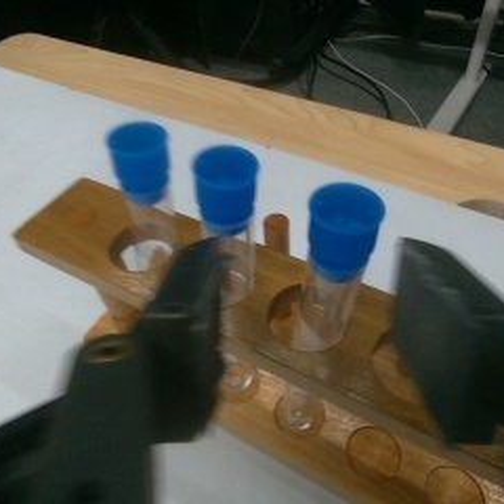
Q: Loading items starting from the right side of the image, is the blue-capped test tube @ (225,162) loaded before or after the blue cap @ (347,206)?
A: after
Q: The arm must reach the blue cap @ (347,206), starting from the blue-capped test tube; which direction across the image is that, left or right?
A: right
